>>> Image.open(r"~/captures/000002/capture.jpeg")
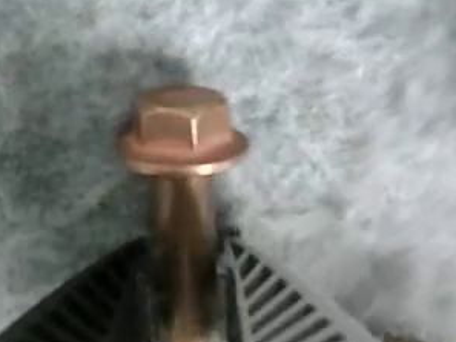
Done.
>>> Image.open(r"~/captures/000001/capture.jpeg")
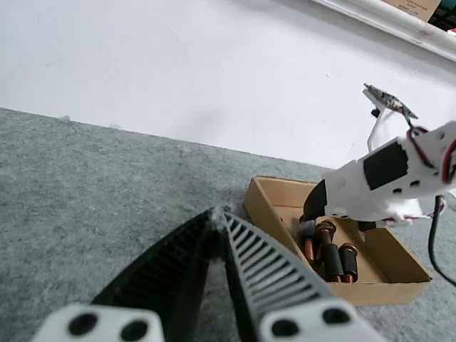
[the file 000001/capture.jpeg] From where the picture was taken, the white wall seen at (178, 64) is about 428 mm away.
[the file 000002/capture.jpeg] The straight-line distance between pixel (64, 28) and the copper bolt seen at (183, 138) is 28 mm.
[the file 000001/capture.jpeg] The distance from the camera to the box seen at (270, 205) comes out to 341 mm.
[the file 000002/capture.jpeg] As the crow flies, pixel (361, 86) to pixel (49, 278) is 62 mm.
